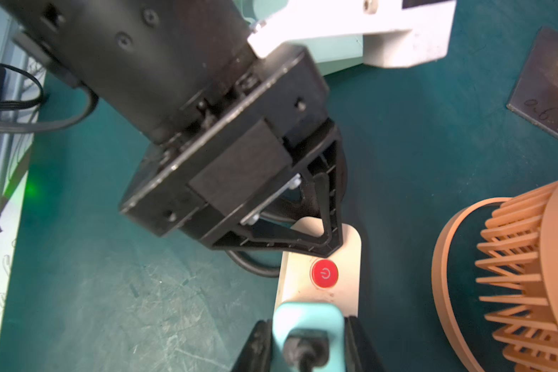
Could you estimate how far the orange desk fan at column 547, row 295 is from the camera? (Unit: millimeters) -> 117 mm.
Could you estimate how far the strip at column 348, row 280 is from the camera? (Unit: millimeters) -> 144 mm.
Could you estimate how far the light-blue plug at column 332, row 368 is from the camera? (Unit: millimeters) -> 72 mm.
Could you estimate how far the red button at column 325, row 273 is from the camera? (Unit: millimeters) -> 144 mm.
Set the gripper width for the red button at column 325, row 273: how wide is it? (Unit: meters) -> 0.017 m.
